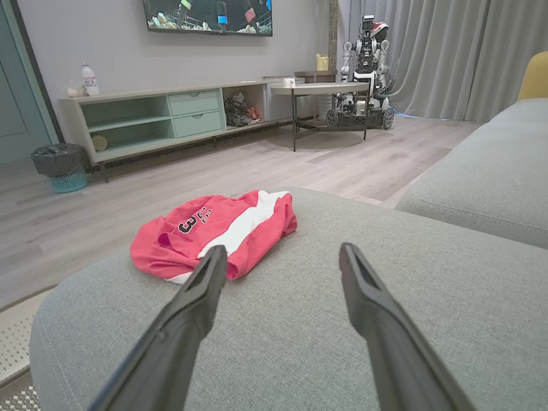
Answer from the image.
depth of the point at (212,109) 227.5 centimetres
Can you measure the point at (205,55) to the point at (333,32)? 159.9 centimetres
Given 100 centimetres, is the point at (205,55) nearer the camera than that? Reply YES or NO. NO
